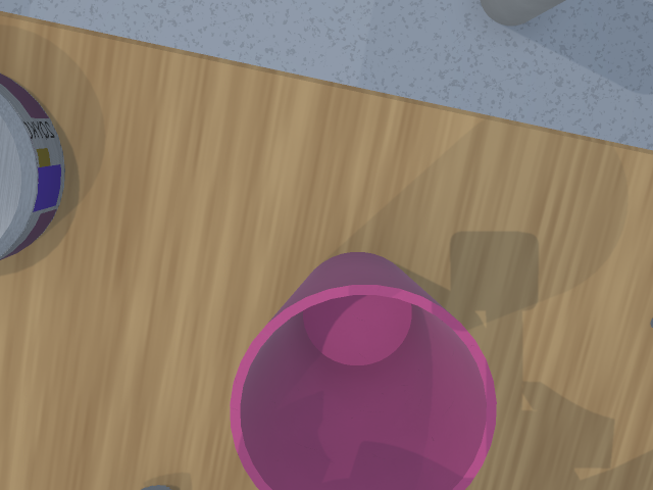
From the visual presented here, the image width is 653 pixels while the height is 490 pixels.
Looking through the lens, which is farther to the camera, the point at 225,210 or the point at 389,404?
the point at 225,210

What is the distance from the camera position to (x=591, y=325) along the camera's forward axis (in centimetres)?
30.8

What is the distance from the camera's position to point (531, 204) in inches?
11.78

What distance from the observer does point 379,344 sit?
30.8 centimetres

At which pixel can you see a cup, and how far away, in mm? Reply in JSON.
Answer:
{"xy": [362, 387], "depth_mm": 291}

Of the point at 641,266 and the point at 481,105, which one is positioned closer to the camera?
the point at 641,266

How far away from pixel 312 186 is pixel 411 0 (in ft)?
2.268

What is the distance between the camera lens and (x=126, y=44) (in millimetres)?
292

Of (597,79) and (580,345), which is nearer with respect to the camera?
(580,345)

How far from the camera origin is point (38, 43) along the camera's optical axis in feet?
0.962

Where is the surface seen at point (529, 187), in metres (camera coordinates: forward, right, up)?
(0.298, 0.090, 0.026)

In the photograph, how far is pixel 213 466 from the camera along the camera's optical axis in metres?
0.325

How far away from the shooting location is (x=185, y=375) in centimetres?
31.8

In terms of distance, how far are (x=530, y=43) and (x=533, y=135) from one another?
68.8 cm

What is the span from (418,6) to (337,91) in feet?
2.230

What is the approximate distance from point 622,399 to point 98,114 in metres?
0.269

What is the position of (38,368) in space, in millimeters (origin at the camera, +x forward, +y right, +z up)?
(319, -130, -56)

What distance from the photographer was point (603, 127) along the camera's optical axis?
93.3 cm
